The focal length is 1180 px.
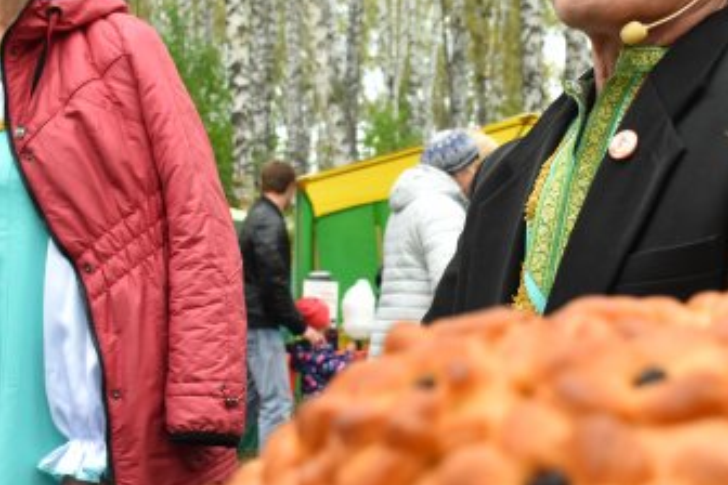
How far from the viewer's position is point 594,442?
588 mm

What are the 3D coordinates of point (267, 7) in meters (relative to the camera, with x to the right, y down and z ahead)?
(-1.44, -3.56, 17.98)

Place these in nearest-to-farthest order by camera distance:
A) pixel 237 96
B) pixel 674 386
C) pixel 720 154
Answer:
pixel 674 386
pixel 720 154
pixel 237 96

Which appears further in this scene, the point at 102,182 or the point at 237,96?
the point at 237,96

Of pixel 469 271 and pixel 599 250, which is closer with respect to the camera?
pixel 599 250

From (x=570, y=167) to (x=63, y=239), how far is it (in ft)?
3.92

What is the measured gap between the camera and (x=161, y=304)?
103 inches

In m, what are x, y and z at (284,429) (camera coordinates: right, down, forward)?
(-0.05, 0.12, 0.77)

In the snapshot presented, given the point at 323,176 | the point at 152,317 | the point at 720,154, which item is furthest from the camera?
the point at 323,176

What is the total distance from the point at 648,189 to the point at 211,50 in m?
14.6

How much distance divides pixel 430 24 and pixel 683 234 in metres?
30.1

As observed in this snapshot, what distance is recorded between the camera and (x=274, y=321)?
289 inches

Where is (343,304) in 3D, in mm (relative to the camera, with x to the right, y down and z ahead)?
(-146, 469, 9197)

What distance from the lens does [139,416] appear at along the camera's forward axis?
8.29 feet

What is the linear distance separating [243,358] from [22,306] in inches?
18.5

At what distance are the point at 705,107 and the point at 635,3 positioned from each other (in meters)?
0.19

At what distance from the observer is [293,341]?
8621 mm

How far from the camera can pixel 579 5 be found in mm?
1745

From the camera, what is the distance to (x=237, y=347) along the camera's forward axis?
263 centimetres

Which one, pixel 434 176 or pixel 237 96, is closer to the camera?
pixel 434 176

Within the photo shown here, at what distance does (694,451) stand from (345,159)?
55.4 feet

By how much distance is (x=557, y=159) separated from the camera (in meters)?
1.88

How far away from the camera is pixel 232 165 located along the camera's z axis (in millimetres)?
14058
